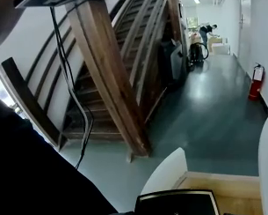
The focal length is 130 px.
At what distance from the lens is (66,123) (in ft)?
6.452

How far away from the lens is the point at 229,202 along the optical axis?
215 mm

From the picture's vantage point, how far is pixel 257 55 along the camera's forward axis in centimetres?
143.9

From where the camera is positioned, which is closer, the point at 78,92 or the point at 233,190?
the point at 233,190

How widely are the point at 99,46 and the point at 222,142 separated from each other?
1.172 m

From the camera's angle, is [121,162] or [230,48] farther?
[230,48]

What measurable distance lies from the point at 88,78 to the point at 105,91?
1294 millimetres

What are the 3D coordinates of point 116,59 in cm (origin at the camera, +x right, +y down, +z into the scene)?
(-10.9, -28.2, 83.8)

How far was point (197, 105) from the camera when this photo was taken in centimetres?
161.4

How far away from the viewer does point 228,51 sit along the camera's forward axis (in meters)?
3.643

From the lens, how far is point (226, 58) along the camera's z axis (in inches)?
127.25

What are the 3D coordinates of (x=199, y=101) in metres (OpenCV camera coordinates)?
(0.849, -0.113, 1.675)

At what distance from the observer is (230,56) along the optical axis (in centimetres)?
340.7

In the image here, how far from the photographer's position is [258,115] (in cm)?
108.4

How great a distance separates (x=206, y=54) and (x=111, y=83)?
3.686 meters

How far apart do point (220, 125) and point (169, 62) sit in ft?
3.844

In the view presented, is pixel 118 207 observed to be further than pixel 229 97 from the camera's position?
No
